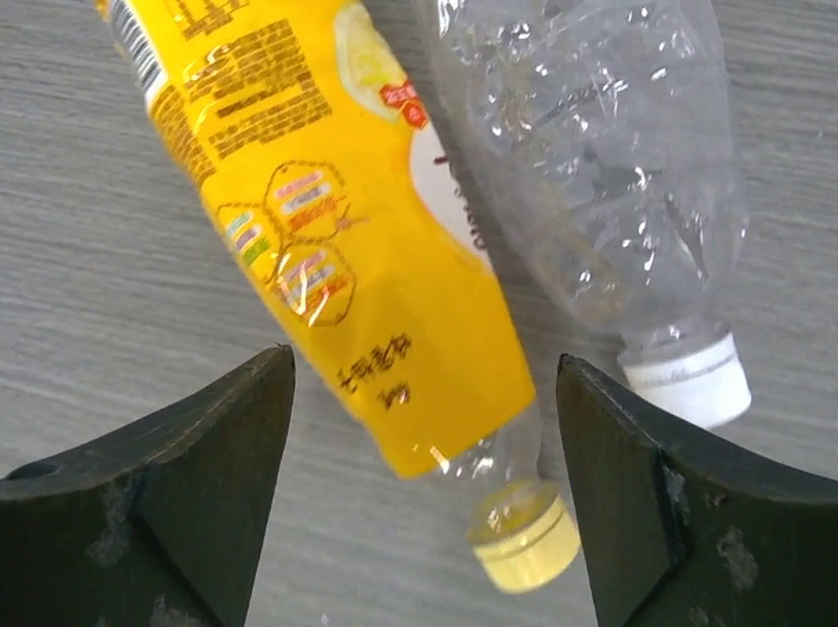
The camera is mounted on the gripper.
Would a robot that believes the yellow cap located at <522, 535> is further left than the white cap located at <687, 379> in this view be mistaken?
No.
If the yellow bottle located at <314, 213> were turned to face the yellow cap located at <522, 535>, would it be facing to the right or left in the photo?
Right.
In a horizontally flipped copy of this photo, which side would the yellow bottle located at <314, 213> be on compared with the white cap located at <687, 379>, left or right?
Right.
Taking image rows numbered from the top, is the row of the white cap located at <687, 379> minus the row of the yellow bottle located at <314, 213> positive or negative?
Positive.
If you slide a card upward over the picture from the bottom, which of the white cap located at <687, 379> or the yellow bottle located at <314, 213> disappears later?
The yellow bottle.
